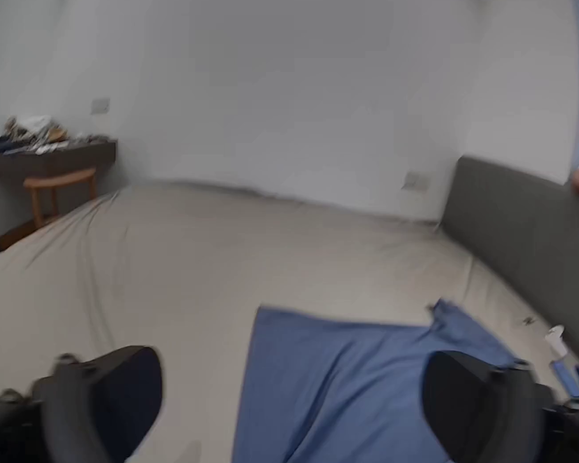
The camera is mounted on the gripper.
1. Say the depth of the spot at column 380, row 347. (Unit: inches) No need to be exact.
20 inches
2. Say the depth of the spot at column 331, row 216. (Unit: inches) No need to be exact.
53 inches
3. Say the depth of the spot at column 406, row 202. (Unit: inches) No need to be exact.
59 inches
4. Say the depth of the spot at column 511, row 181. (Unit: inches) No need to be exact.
34 inches
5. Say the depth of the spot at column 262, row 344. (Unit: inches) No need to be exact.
19 inches
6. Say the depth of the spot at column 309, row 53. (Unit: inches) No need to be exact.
47 inches
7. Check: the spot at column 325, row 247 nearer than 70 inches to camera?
yes
